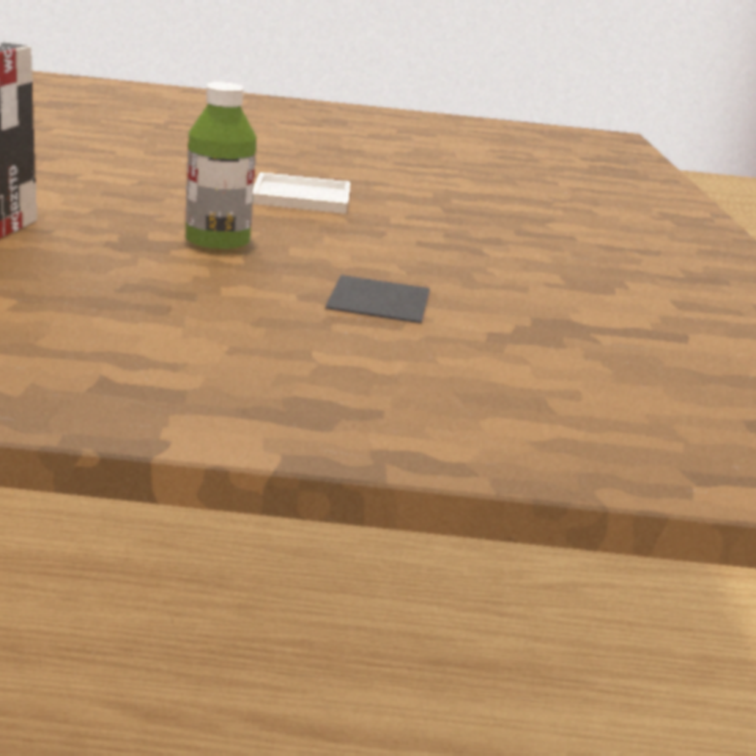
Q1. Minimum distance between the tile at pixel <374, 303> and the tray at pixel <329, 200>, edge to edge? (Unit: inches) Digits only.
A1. 7.2

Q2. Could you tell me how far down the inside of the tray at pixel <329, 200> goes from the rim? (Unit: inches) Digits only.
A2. 0.3

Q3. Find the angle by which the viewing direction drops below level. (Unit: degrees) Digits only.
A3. 25

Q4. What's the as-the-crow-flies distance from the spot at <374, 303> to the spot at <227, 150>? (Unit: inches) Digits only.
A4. 7.2

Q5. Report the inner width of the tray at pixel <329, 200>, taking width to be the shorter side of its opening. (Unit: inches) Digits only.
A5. 2.8

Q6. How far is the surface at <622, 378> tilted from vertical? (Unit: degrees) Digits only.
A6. 90

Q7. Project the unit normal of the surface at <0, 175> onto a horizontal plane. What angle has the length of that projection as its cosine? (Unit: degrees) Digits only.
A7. 0

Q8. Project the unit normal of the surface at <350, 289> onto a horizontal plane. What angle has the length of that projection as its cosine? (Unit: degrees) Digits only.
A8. 90

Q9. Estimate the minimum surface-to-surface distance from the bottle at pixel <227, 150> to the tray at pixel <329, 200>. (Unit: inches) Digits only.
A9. 3.4

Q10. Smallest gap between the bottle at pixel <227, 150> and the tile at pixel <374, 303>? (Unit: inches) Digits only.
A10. 4.0

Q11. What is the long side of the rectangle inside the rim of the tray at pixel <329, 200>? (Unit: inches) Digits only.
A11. 3.4

